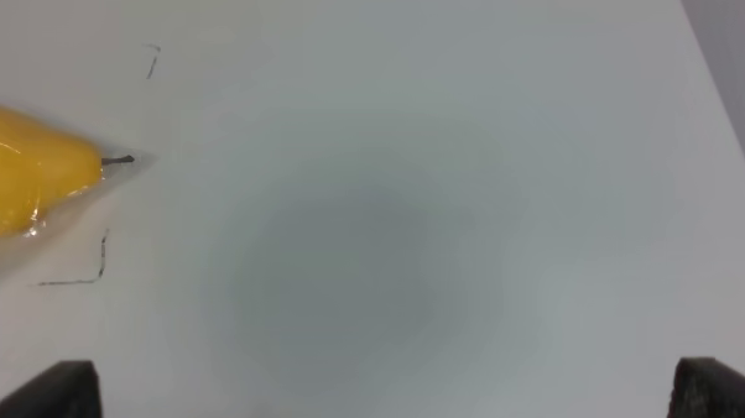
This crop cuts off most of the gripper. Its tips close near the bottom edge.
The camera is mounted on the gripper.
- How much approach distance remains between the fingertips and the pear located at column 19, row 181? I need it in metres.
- 0.312 metres
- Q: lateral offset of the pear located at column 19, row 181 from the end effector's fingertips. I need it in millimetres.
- 187 millimetres left
